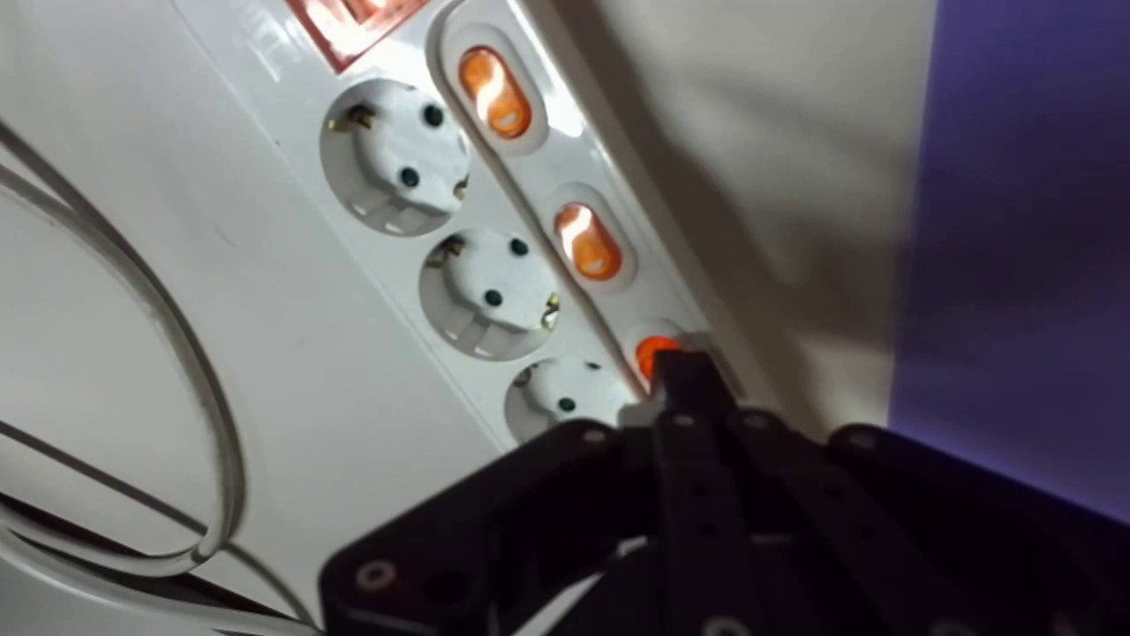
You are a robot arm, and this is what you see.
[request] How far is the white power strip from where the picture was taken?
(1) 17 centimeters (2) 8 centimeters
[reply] 1
